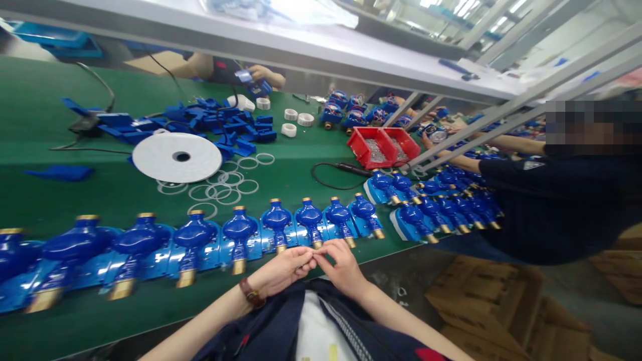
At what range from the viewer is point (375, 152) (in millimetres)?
781

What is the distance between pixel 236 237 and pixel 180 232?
11.1cm

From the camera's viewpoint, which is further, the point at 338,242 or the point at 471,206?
the point at 471,206

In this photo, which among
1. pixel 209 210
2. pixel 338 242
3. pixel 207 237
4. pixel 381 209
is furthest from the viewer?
pixel 381 209

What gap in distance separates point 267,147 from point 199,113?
277mm

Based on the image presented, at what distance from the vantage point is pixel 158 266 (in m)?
0.33

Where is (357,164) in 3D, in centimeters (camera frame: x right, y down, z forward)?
(15.4, -10.9, 75.2)

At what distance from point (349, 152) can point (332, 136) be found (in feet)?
0.52

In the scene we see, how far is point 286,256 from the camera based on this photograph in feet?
0.99

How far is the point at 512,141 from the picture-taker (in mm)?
802

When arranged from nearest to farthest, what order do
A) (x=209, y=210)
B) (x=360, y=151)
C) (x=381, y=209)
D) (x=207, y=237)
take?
(x=207, y=237)
(x=209, y=210)
(x=381, y=209)
(x=360, y=151)

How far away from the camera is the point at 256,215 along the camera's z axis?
511 millimetres

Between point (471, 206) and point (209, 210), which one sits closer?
point (209, 210)

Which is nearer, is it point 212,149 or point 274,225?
point 274,225

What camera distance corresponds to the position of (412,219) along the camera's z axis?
22.11 inches

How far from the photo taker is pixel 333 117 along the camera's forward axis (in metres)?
0.82

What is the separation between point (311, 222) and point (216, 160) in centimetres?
39.5

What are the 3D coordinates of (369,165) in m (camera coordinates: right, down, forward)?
(0.204, -0.103, 0.717)

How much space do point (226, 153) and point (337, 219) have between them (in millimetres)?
472

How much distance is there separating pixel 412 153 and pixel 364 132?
28.6 cm

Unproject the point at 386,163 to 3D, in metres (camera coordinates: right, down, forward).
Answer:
(0.294, -0.117, 0.756)

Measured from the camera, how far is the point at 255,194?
21.33 inches

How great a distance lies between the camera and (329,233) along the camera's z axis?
47.0 centimetres
